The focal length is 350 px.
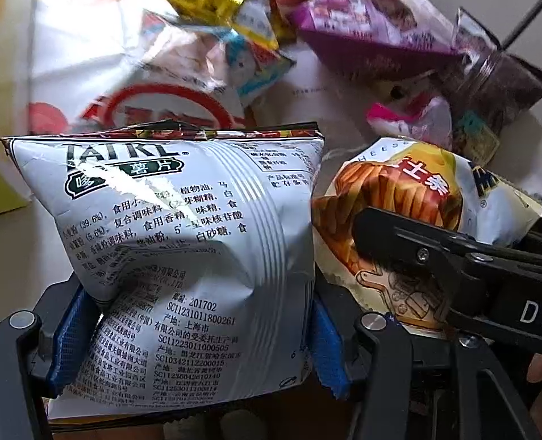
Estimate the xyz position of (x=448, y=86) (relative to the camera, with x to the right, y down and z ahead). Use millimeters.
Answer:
(164, -109, 267)

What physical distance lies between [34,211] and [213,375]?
18.4 cm

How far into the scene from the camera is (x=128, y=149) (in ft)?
0.287

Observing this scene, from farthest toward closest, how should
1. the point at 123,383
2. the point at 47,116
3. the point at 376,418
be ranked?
the point at 47,116
the point at 123,383
the point at 376,418

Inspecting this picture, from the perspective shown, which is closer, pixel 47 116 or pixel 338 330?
pixel 338 330

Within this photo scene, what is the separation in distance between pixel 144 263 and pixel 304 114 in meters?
0.214

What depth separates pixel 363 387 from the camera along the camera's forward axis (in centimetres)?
7.3

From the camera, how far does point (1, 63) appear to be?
0.157m

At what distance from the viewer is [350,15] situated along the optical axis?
237mm

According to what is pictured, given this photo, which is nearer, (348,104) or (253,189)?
(253,189)

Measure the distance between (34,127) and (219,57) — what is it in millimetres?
159

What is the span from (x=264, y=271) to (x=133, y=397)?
54 millimetres

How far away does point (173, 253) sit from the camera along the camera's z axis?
84mm

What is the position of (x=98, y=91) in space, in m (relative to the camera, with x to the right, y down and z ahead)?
(-0.139, -0.103, 0.245)

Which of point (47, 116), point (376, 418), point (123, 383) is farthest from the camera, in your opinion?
point (47, 116)

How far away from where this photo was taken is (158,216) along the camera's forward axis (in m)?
0.081

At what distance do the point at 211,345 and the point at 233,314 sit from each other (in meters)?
0.011

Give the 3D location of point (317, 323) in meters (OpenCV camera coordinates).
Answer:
(0.014, 0.030, 0.098)

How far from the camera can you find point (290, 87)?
277 mm

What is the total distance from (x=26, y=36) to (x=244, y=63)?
21.6 cm

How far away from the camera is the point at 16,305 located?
0.176 meters

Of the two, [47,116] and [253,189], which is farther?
[47,116]

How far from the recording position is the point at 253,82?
8.14 inches
